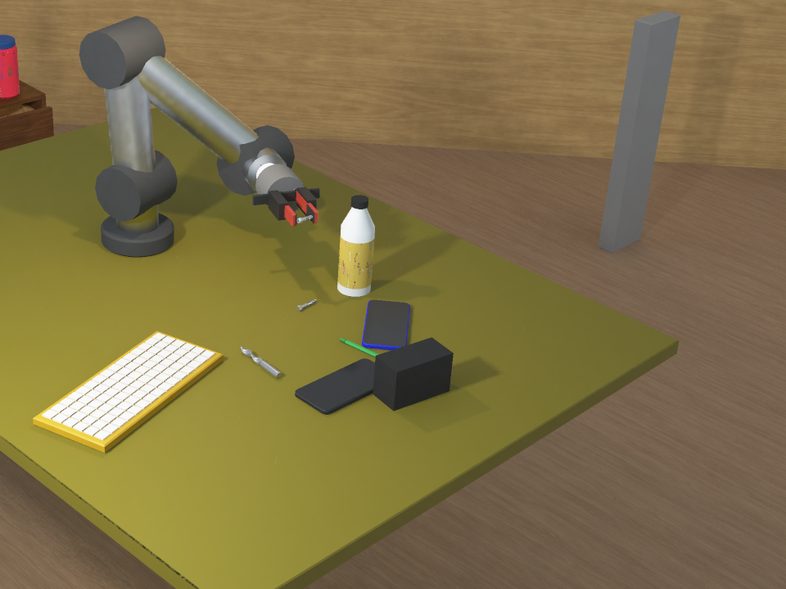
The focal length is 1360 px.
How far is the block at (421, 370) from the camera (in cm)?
214.0
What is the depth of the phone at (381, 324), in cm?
230.9
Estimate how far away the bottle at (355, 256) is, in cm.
247.8
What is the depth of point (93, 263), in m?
2.430
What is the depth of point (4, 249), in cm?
244.9
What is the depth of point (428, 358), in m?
2.092
